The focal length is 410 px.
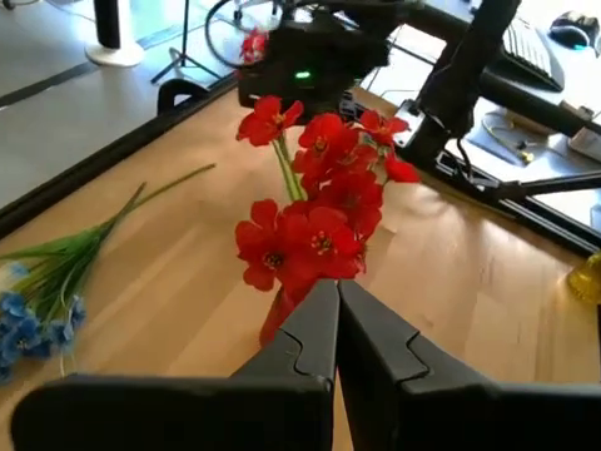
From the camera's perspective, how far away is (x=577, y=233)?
0.744 meters

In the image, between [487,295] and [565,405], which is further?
[487,295]

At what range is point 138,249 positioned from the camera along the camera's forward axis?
47.4 cm

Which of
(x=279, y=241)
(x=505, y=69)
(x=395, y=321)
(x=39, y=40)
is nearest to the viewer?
(x=395, y=321)

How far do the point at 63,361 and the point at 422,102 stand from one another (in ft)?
2.093

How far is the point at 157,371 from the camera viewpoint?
1.290 ft

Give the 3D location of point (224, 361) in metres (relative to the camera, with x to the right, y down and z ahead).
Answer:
(-0.080, 0.143, 0.421)

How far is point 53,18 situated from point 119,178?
2449 mm

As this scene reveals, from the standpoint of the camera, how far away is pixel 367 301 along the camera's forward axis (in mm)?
89

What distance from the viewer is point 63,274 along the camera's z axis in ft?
1.347

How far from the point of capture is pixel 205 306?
45.5 cm

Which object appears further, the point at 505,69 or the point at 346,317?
the point at 505,69

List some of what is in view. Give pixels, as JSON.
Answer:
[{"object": "blooms", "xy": [314, 206]}]

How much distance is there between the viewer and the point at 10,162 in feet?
5.093

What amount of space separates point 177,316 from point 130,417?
42.6cm

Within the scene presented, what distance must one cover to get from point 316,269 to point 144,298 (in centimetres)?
31.2

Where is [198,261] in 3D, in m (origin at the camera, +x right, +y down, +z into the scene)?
(-0.125, 0.044, 0.491)

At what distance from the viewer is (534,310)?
618mm
